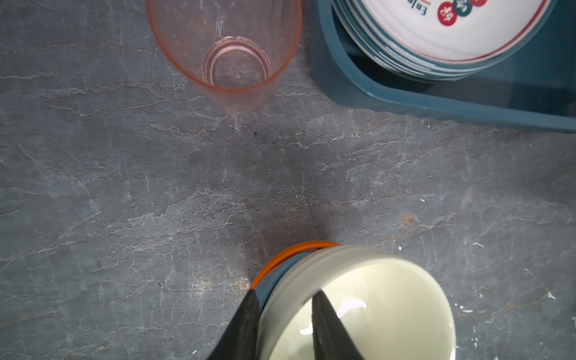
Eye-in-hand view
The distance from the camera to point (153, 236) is 0.173 metres.
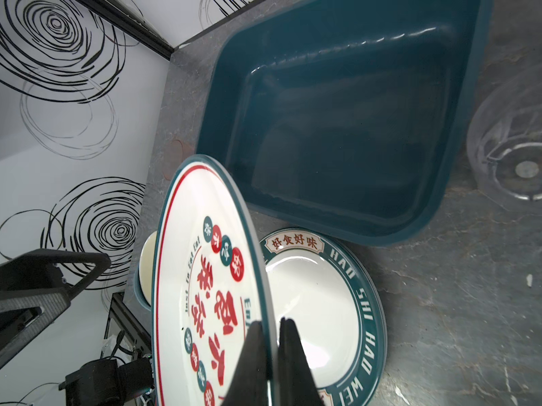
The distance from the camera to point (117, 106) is 0.656 metres.
